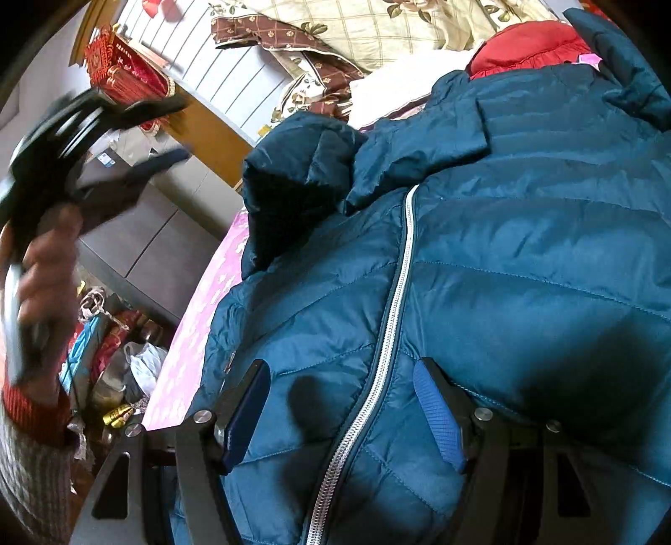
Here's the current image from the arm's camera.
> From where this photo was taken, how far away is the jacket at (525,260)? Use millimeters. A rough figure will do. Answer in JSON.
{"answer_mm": 91}
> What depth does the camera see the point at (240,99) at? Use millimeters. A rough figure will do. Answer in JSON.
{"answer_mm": 890}
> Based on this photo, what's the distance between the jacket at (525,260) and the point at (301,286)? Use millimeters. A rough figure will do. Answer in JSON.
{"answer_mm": 148}
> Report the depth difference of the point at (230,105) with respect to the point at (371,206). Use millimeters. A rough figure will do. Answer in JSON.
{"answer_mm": 707}
